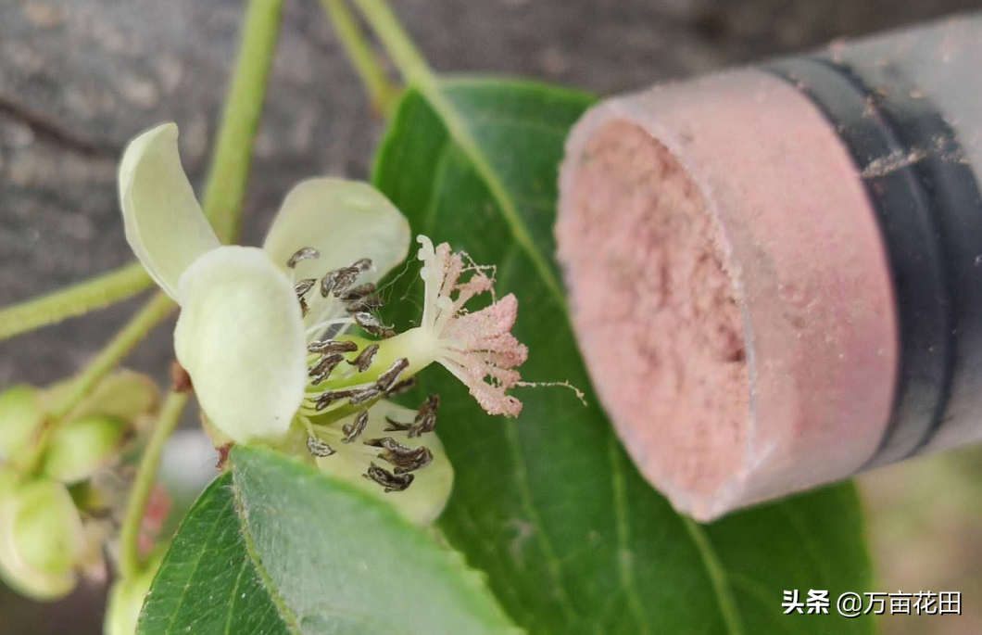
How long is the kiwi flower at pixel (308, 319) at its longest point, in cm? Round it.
Maybe 2 cm.

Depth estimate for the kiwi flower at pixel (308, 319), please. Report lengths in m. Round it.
The kiwi flower at pixel (308, 319) sits about 0.07 m away.

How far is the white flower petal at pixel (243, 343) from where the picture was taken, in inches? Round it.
Somewhere near 2 in.

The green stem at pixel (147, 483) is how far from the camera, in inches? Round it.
3 in from the camera.

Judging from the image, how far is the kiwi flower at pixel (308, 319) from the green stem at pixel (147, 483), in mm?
Roughly 11 mm in a straight line.

